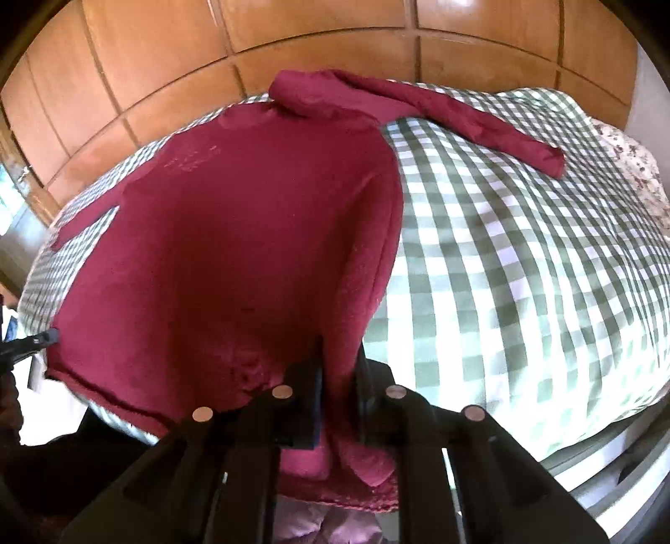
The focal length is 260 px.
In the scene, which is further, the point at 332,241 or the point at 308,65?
the point at 308,65

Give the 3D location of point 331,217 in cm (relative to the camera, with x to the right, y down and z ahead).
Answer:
(-0.1, -4.3, 17.3)

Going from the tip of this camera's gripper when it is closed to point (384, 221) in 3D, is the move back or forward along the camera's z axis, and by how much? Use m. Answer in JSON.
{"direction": "forward", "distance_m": 0.024}

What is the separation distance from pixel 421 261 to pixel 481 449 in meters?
0.136

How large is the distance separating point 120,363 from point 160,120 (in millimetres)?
675

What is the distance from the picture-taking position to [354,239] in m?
0.148

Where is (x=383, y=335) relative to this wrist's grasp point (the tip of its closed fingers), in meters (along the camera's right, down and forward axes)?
(0.028, -0.005, 0.016)

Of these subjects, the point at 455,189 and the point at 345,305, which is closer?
the point at 345,305

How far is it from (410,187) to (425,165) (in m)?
0.044

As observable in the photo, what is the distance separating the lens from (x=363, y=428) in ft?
0.228

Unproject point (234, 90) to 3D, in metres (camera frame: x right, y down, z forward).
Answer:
(-0.231, -0.447, 0.452)

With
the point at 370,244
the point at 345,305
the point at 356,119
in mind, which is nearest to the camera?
the point at 345,305

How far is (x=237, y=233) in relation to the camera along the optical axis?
18.6 cm

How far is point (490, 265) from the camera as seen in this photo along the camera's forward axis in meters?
0.159

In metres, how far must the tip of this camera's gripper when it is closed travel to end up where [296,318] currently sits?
0.028

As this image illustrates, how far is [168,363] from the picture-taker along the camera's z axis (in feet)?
0.452

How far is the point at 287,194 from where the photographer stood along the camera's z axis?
19.9 centimetres

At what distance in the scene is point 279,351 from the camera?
131 millimetres

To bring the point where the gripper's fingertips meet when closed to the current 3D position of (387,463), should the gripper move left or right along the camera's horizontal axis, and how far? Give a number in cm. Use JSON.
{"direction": "right", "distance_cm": 2.3}

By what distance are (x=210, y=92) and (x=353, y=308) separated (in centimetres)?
64.7

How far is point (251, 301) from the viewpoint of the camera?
15.2 centimetres

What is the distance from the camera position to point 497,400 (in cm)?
11.2

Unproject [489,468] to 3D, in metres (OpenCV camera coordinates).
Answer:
(0.039, 0.047, 0.042)

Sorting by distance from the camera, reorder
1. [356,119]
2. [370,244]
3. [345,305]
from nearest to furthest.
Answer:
[345,305] → [370,244] → [356,119]

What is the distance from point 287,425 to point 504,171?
302mm

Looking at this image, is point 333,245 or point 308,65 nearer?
point 333,245

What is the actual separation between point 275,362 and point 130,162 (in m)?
0.677
